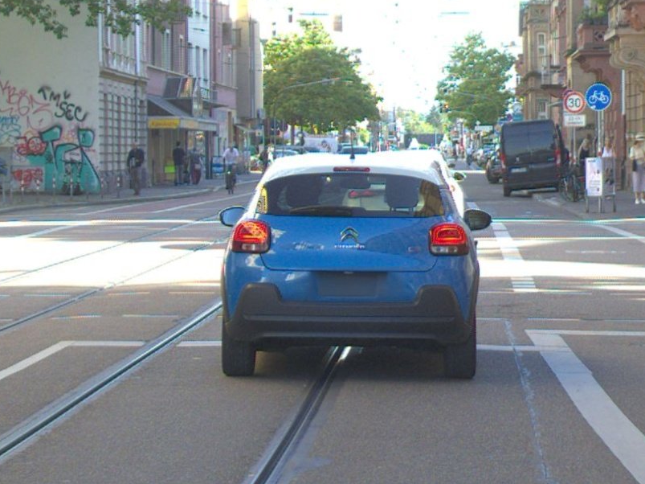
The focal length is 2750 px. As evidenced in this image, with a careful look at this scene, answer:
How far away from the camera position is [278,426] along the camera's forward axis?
14.9 metres

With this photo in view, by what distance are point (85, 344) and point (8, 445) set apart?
21.3 feet

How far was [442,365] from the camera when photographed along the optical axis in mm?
19007

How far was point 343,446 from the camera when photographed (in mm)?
14057

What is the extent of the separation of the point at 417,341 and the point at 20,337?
16.8 feet

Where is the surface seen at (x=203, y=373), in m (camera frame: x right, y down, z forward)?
(-0.79, 0.87, 18.40)

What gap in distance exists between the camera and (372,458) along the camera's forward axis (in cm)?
1343

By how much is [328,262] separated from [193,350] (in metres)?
2.85

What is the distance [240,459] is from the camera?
1337cm

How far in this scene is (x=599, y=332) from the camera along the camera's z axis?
22.8 m

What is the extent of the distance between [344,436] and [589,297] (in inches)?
513

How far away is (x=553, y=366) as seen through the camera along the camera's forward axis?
62.9 ft

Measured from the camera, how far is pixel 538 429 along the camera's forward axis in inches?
585

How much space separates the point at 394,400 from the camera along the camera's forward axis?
16.4 meters

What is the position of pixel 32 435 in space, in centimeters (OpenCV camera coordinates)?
(-152, 101, 1447)

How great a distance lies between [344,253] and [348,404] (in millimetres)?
1567

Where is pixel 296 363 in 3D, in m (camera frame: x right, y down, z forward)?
(-0.18, 0.83, 18.97)
